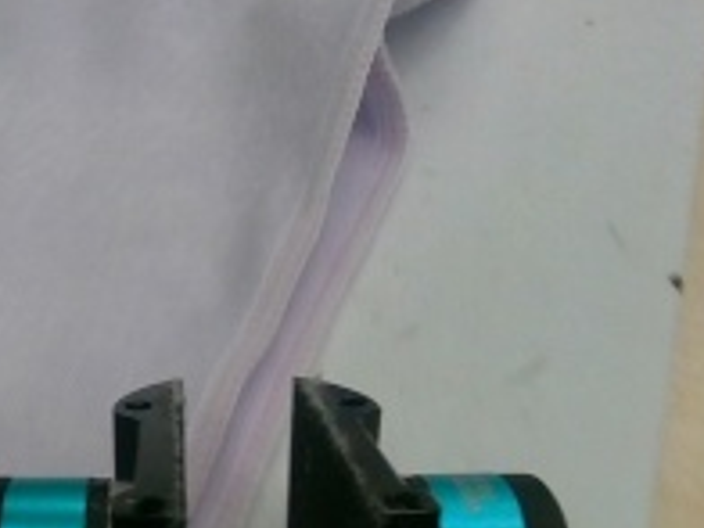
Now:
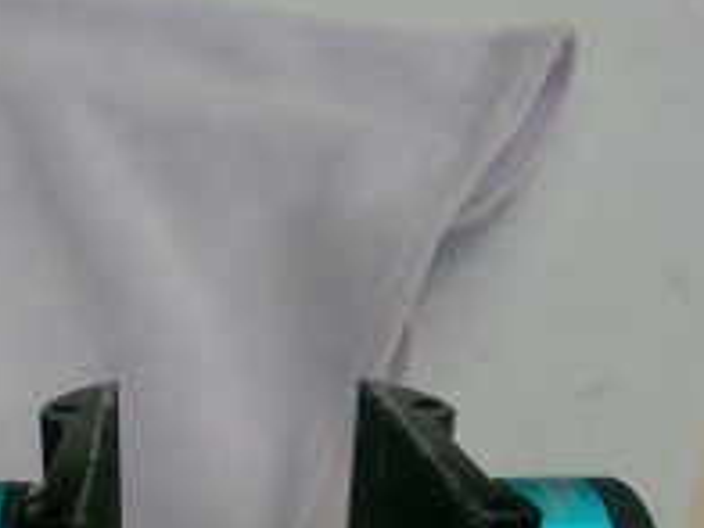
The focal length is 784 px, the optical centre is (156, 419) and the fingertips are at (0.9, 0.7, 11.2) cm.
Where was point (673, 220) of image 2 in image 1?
[604, 164]
